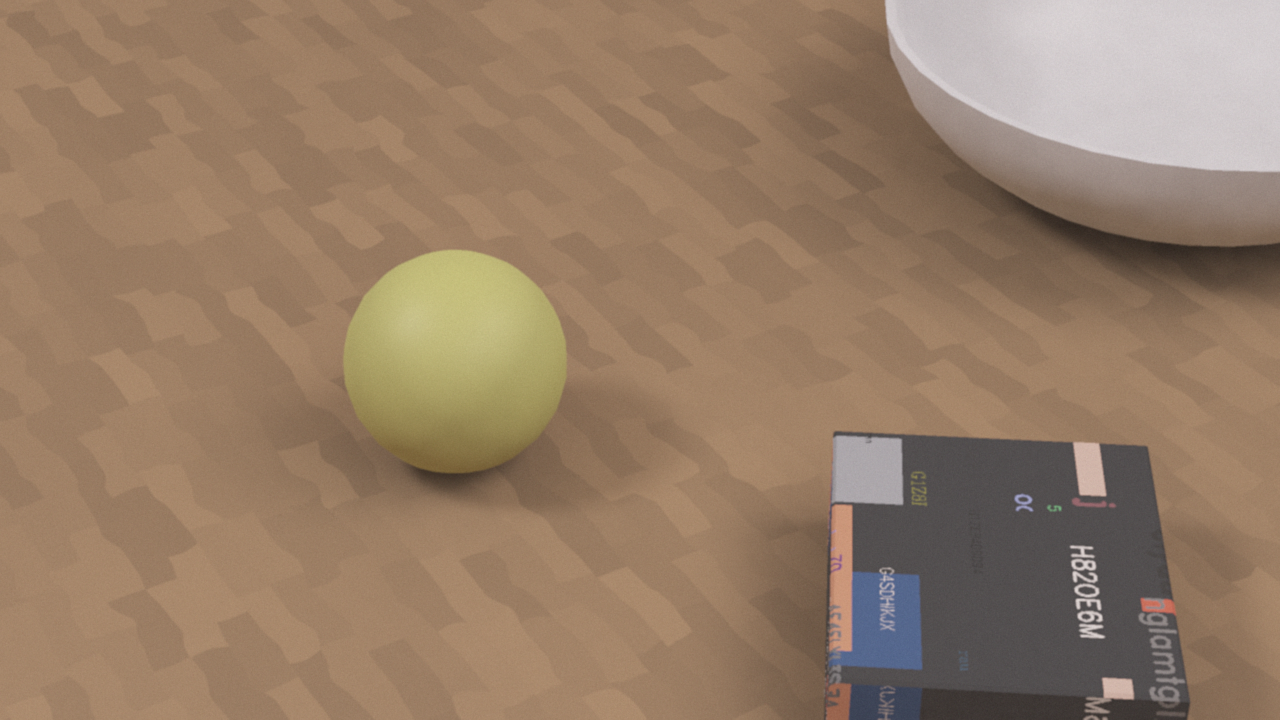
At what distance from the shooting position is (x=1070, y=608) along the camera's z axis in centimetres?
53.2

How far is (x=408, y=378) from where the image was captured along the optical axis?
0.585 m

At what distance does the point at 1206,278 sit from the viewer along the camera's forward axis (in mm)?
699

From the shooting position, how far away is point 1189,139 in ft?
2.494

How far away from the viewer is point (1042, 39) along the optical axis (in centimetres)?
79.3

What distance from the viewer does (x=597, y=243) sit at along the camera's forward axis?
71.4cm

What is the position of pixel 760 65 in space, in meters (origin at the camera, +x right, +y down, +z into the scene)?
(0.041, -0.099, 0.810)

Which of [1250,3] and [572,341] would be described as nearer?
[572,341]

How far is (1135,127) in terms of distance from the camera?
0.767 m

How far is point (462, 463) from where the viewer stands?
1.966 ft

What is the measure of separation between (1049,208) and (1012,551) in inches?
6.74

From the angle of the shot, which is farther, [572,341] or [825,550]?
[572,341]

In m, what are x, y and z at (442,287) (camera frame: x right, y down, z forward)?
(-0.048, -0.018, 0.590)

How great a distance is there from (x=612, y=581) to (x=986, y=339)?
14.9 cm

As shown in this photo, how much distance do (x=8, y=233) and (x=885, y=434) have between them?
0.287 metres

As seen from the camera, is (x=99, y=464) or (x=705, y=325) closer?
(x=99, y=464)

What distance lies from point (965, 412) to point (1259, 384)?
8.3 centimetres
